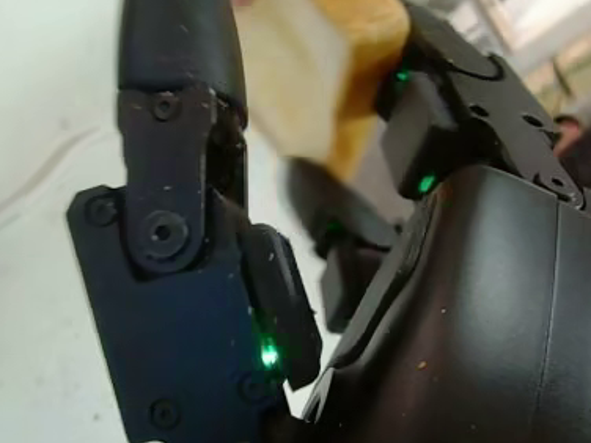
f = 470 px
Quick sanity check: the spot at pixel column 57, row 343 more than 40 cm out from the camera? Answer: no
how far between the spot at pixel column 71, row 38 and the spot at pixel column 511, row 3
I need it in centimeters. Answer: 305.7 cm or so.
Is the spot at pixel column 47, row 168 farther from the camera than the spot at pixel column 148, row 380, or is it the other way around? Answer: The spot at pixel column 47, row 168 is the farther one.
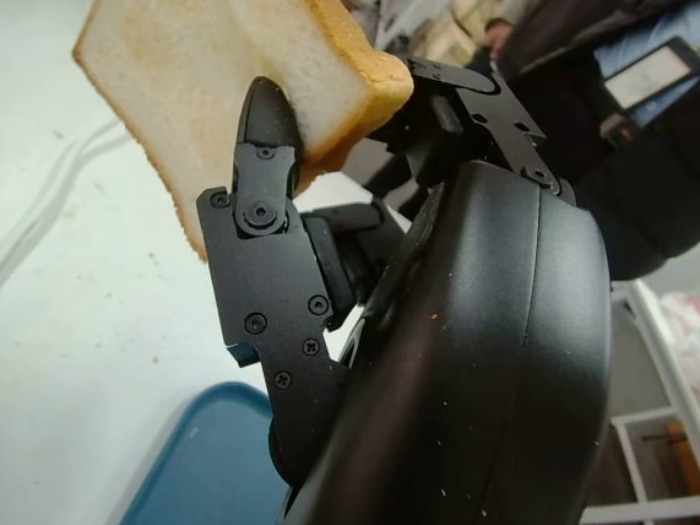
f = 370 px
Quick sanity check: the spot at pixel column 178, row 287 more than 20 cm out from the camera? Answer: yes
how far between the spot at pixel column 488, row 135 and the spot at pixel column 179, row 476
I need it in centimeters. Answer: 24.9 cm or so.
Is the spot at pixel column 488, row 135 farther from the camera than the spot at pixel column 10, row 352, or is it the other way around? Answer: The spot at pixel column 10, row 352 is the farther one.
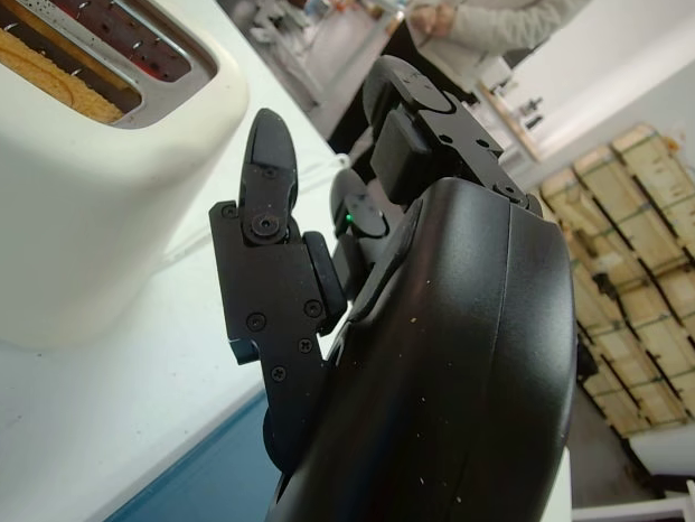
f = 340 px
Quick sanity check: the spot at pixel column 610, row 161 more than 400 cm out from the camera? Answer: no
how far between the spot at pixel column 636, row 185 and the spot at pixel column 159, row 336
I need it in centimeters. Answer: 310.5 cm or so.
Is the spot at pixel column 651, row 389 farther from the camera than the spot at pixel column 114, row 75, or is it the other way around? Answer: The spot at pixel column 651, row 389 is the farther one.
